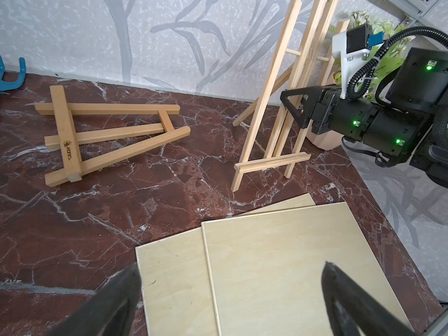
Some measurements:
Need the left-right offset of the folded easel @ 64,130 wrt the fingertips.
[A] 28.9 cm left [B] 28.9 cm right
[A]
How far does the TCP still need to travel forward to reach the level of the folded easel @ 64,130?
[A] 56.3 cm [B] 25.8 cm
[B]
